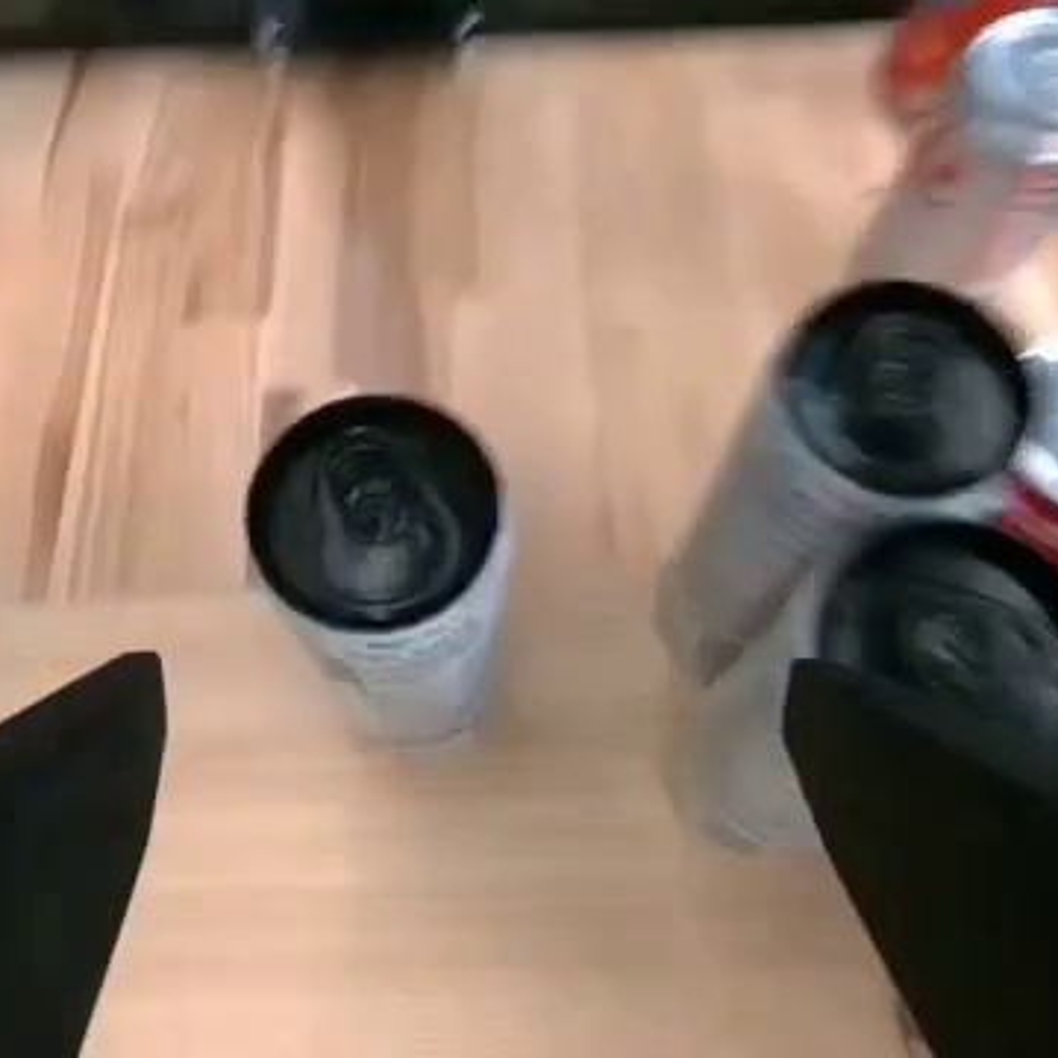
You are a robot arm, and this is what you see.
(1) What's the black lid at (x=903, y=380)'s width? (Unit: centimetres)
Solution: 5.1 centimetres
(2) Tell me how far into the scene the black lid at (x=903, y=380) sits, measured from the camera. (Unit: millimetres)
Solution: 206 millimetres
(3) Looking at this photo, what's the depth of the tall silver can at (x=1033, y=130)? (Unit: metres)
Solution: 0.332 metres
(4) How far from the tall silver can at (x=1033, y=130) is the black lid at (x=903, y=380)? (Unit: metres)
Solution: 0.200 metres
